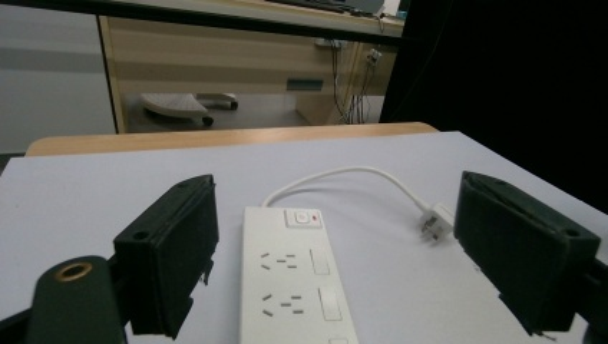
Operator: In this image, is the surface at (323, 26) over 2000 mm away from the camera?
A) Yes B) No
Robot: B
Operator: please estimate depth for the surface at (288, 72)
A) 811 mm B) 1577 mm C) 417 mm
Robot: B
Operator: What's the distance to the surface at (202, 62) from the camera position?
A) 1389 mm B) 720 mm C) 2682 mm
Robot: A
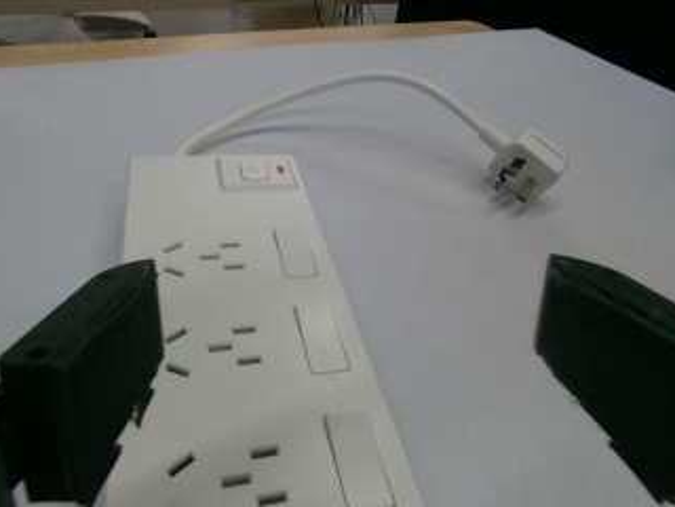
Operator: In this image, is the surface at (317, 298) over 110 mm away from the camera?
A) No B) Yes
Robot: B
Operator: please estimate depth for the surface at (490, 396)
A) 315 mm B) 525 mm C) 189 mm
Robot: C
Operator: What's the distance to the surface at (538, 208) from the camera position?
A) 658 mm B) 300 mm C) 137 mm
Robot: B
